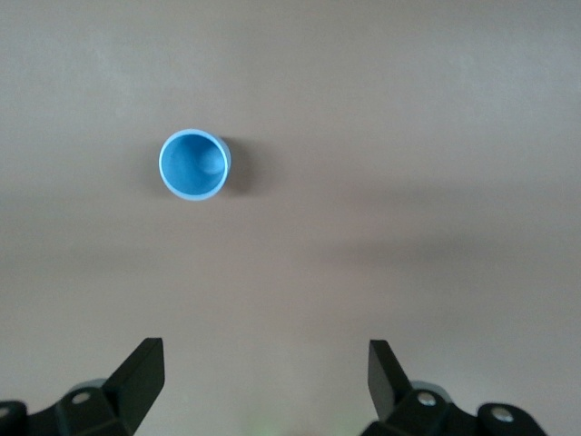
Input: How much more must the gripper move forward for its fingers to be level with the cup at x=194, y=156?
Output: Looks like 0.346 metres.
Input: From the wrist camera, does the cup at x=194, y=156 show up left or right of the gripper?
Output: Left, as far as I can tell.
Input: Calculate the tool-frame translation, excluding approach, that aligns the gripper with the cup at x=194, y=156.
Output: Shift 0.124 metres to the left and 0.109 metres up.
